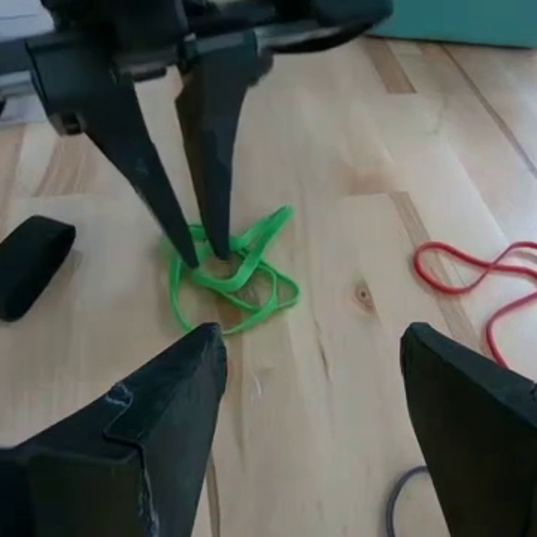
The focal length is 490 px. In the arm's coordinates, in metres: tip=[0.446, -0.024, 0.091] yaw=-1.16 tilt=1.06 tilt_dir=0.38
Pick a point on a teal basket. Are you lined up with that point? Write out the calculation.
Teal basket: at (507, 23)
Spot straight below the gripper: (287, 477)
Gap right in the picture: about 0.172 m
Gap up in the picture: about 0.329 m
Picture right, in the arm's axes = (cos(yaw), sin(yaw)) = (cos(-1.16), sin(-1.16)) = (0.399, -0.917)
Picture up, in the arm's axes = (-sin(yaw), cos(yaw)) = (0.917, 0.399)
Move = gap right * picture right + gap up * picture up = 0.172 * (0.399, -0.917) + 0.329 * (0.917, 0.399) = (0.370, -0.026) m
Goal = tip + move = (0.446, -0.024) + (0.370, -0.026) = (0.816, -0.050) m
Length of the move = sqrt(0.370^2 + (-0.026)^2) = 0.371 m
Lined up (within 0.02 m)? 0.371 >= 0.02, so no
